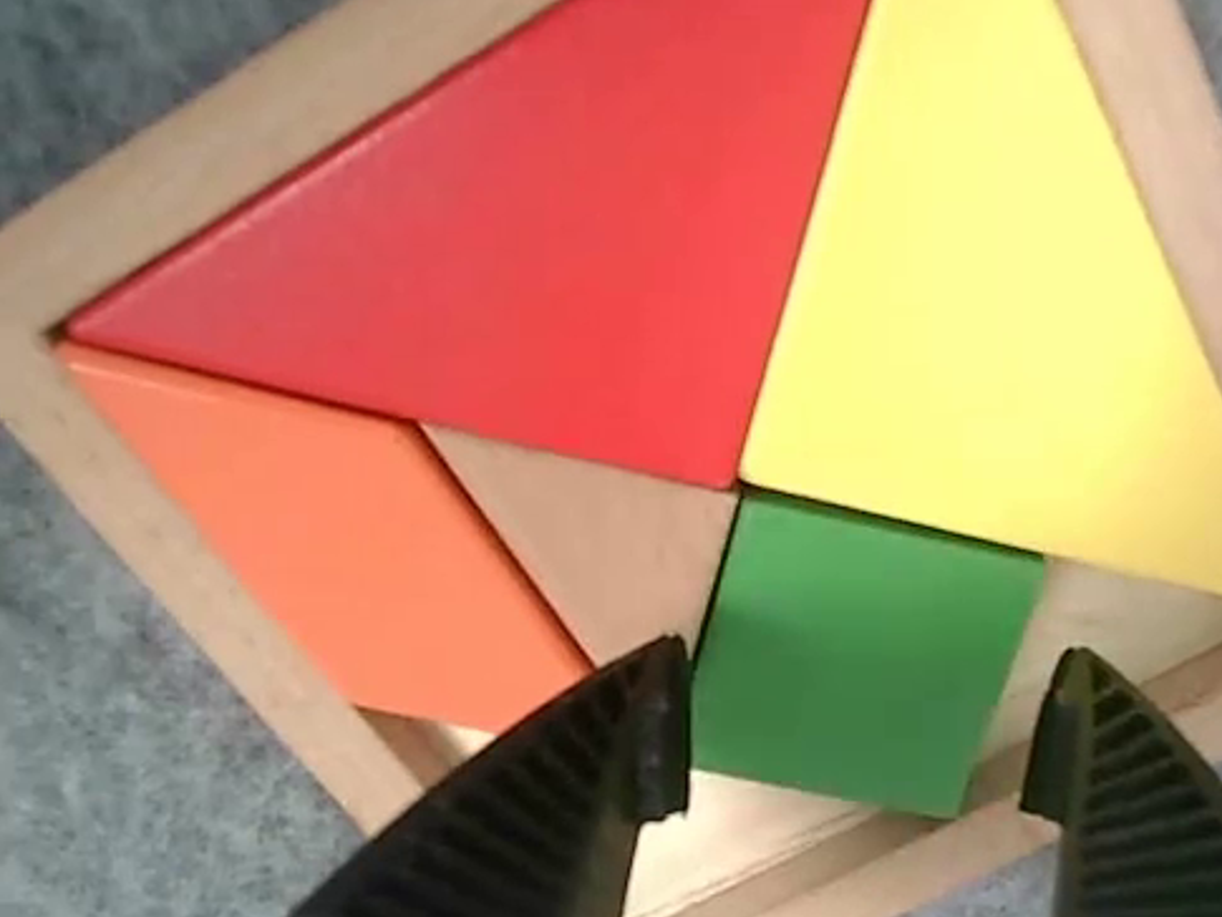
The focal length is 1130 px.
the green square measured width (centimeters): 3.7
the green square distance from lens (centimeters): 13.7
